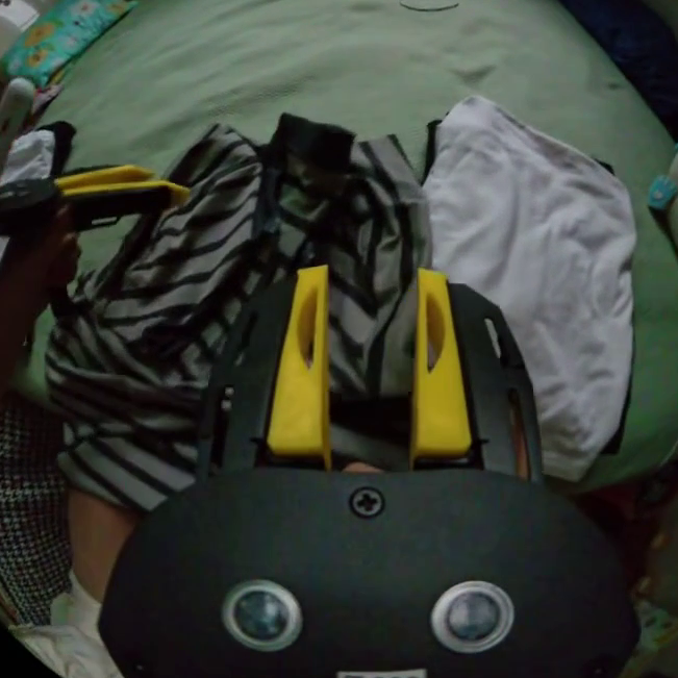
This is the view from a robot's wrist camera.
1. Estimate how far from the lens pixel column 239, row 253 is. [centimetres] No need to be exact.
30 centimetres
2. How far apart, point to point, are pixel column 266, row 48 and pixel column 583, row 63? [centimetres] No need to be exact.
79 centimetres
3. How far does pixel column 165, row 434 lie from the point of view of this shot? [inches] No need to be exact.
12 inches
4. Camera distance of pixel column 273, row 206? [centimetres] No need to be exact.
28 centimetres
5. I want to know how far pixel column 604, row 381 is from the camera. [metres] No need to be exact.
0.22 metres
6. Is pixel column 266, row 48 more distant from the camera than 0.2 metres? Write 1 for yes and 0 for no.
1
